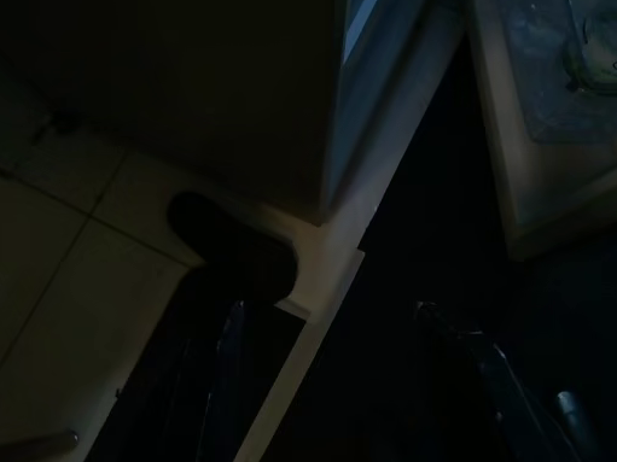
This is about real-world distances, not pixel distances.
Euclidean distance pixel (320,12) to pixel (91,202)	0.487 metres.
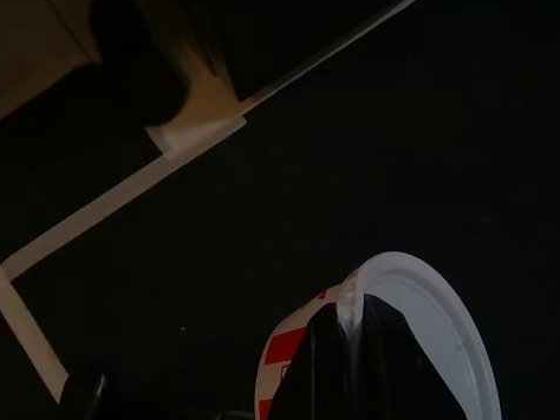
Euclidean distance pixel (555,363) to pixel (62,231)	0.572 metres.
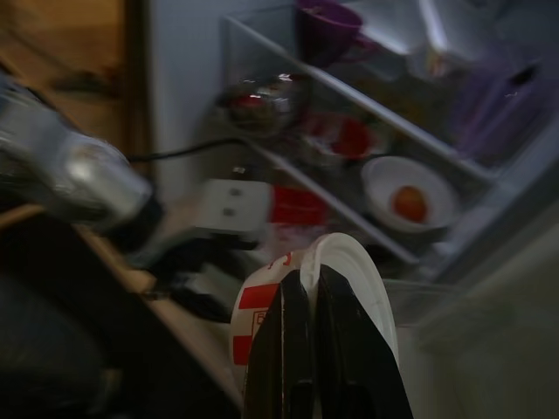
Euclidean distance pixel (303,251) to pixel (492,160)	0.333 metres.
